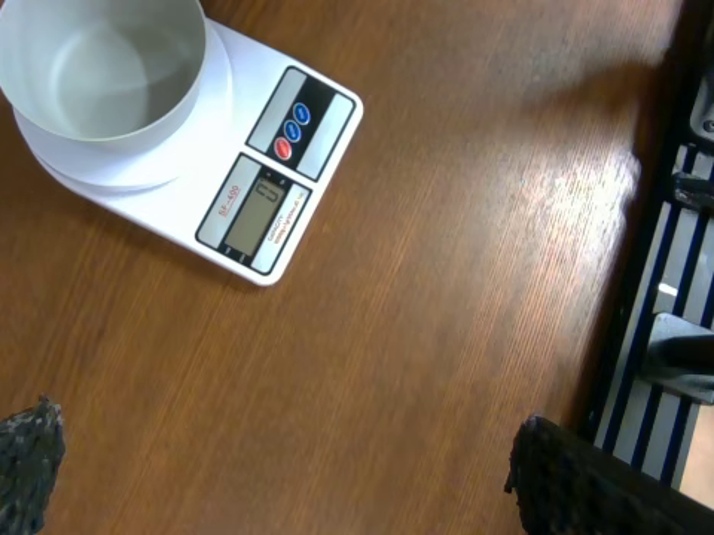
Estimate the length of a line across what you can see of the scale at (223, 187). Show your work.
Physical span ≈ 15.4 cm
Opposite edges: (135, 223), (232, 30)
Span in pixels = √((232 - 135)² + (223 - 30)²) = 216 px
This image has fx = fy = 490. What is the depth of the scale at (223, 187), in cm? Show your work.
Distance from the camera = focal length × physical span / span in pixels = 490 × 15.4 / 216 = 34.9 cm
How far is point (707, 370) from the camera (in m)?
0.291
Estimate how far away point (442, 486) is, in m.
0.316
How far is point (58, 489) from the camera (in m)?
0.307
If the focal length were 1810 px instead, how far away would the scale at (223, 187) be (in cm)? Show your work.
Distance from the camera = focal length × physical span / span in pixels = 1810 × 15.4 / 216 = 129.0 cm
